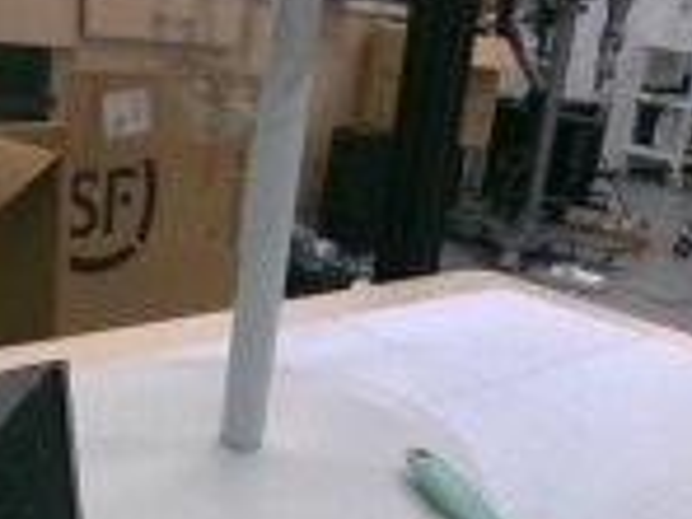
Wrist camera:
How far from pixel (x=189, y=493) is the counter near (x=661, y=497)?
Answer: ~0.22 meters
the counter near (x=661, y=497) further from lens than pixel (x=549, y=385)
Answer: No.
Camera distance of pixel (x=535, y=469)?
Answer: 0.47 meters.
Find the depth of pixel (x=638, y=240).
Answer: Maybe 3.81 meters.
What's the distance to pixel (x=549, y=165) from the camera position?
Answer: Looks like 3.85 meters.
Quick one: depth of pixel (x=189, y=493)?
Answer: Maybe 0.39 meters.
Find the distance between pixel (x=194, y=212) and the camera.
Answer: Estimated at 2.06 meters.
Along the viewing direction, how far away is pixel (x=105, y=147)?
Answer: Around 1.83 meters.
